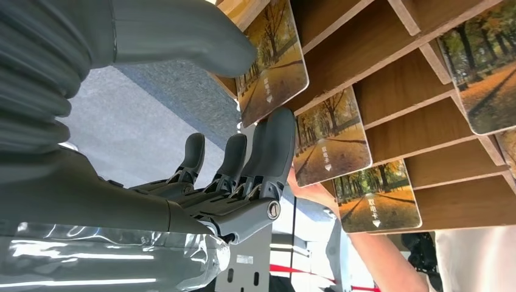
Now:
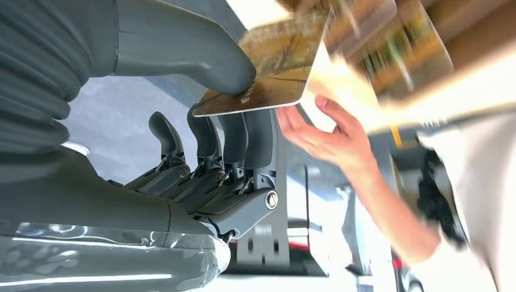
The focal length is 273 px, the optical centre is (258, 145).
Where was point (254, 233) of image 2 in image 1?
[235, 263]
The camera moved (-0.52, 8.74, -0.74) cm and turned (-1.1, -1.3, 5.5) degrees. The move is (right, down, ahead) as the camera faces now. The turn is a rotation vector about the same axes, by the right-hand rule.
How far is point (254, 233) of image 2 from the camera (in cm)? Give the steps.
Same point in image 1: (235, 263)
Lens distortion: small
Without the rotation = (235, 263) rotated by (1.1, 1.3, -5.5) degrees = (252, 258)
Parallax in y = 258 - 233 = 25 px
Pixels from centre = 258 - 145 = 113 px
Depth = (focal length × move down - pixels from centre × move ahead) / parallax = (273 × 8.74 - 113 × (-0.74)) / 25 = (2386.02 - (-83.62)) / 25 = 2469.64 / 25 = 98.8 cm
